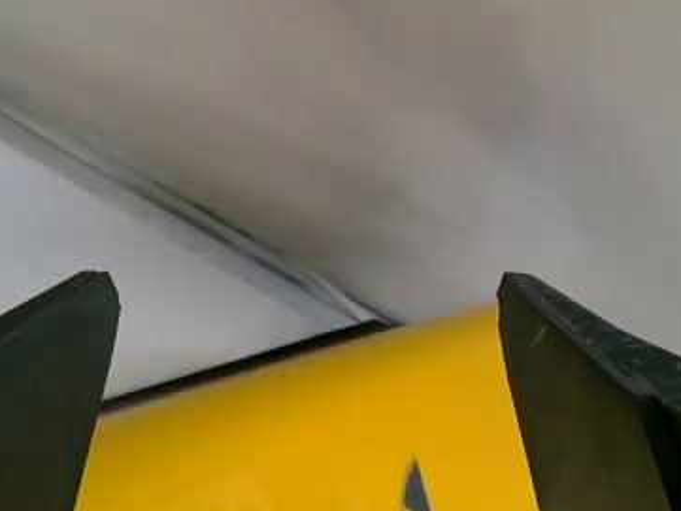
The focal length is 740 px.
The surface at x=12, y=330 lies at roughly four inches from the camera.
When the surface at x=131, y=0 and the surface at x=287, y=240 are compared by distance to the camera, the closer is the surface at x=131, y=0.
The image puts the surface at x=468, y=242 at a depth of twenty-four inches.
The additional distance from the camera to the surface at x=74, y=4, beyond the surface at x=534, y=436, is eleven inches.
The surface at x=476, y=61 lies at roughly seventeen inches from the camera.
